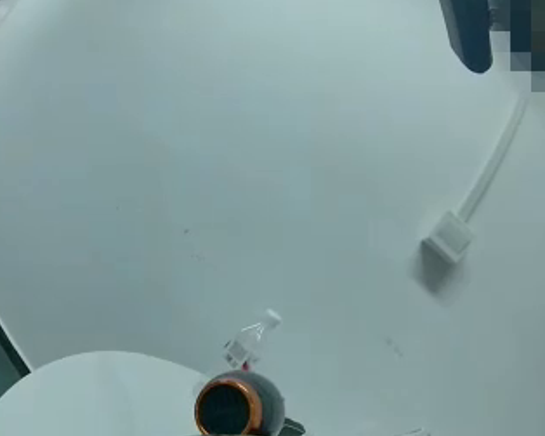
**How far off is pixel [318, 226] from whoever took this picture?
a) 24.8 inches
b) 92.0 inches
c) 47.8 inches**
a) 24.8 inches

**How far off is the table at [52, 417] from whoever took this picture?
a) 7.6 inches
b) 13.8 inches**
a) 7.6 inches

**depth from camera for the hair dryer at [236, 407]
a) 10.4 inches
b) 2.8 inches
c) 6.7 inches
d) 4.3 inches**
c) 6.7 inches

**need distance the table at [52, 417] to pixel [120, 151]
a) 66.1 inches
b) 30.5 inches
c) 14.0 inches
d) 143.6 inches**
b) 30.5 inches

